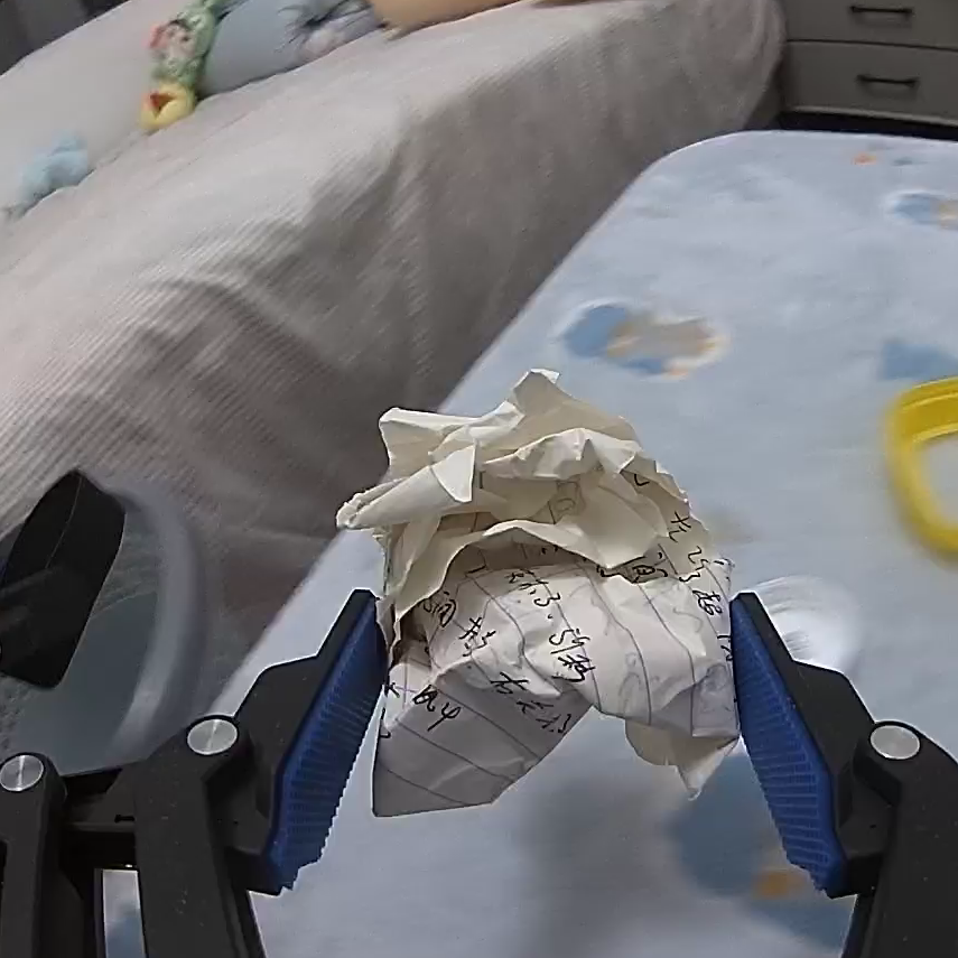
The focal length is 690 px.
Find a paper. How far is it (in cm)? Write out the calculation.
Location: (556, 583)
Endpoints: (382, 599), (731, 572)
Span in the image = sqrt((731 - 382)^2 + (599 - 572)^2) = 350 px
Actual span ≈ 6.0 cm
Depth = focal length * actual span / span in the image = 690 * 6.0 / 350 = 11.8 cm
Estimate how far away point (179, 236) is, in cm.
49.7
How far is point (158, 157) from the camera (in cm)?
94.9
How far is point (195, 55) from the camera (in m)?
1.37
